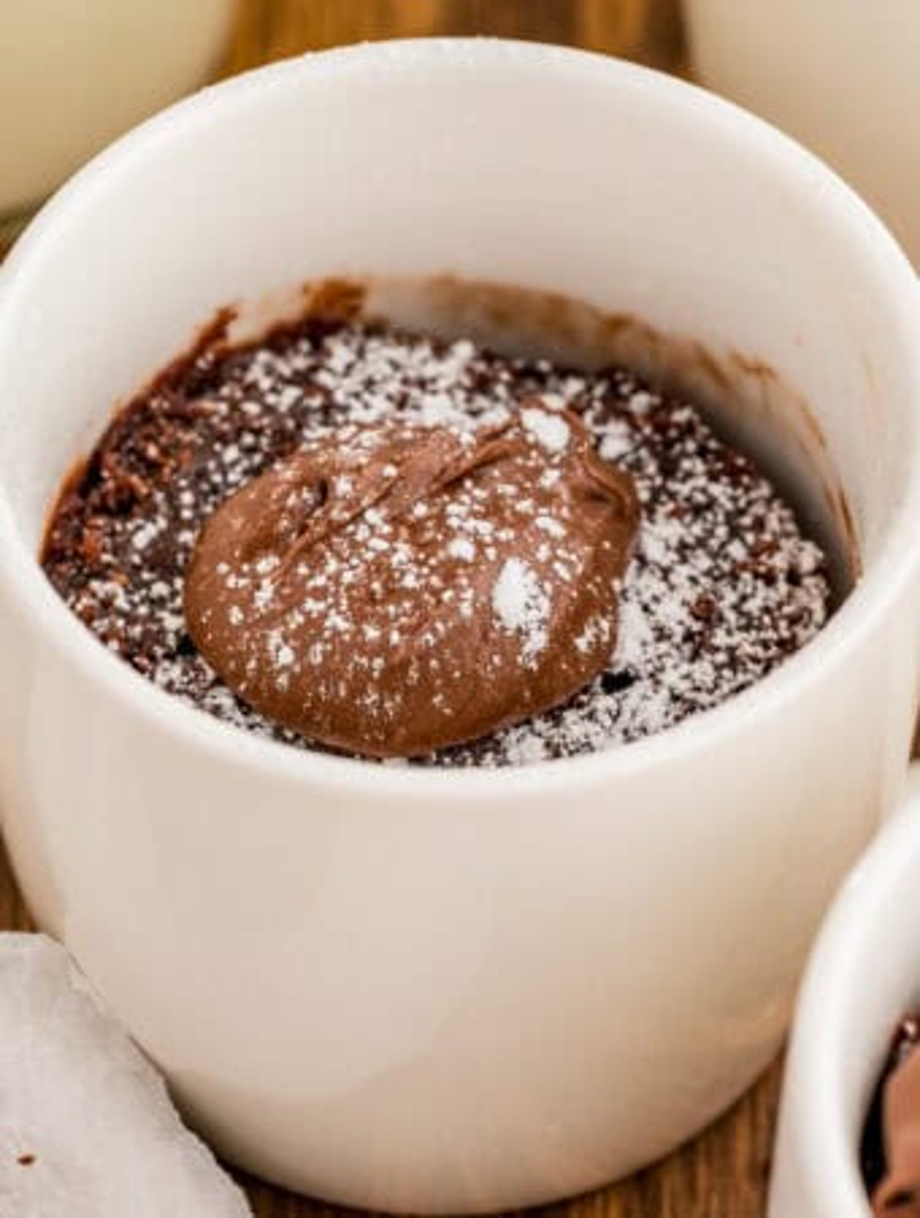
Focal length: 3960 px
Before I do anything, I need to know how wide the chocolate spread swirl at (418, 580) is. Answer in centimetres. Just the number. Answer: 4.2
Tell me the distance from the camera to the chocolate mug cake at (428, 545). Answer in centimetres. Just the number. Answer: 36.9
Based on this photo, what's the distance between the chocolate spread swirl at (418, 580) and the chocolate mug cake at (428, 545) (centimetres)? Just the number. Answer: 0.4
